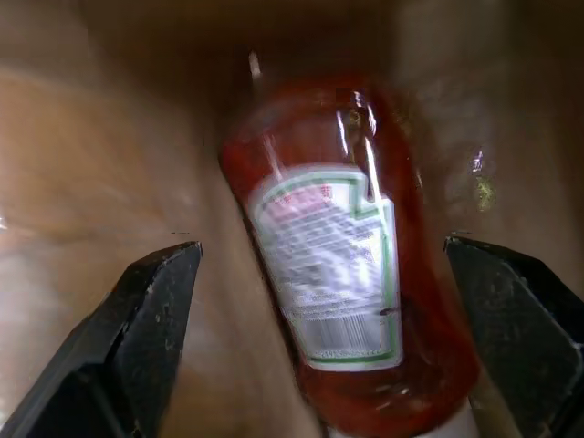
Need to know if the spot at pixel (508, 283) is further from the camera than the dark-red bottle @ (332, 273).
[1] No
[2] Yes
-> 1
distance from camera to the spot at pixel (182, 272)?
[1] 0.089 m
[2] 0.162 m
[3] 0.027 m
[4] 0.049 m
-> 1
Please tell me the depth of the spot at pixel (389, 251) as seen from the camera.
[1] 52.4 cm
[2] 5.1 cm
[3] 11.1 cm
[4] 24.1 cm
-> 3
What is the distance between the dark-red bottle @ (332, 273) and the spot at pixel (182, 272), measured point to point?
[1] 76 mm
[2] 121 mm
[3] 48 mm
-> 3
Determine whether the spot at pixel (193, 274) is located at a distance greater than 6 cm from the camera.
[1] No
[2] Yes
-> 2
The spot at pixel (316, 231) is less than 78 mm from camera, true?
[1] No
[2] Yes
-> 1
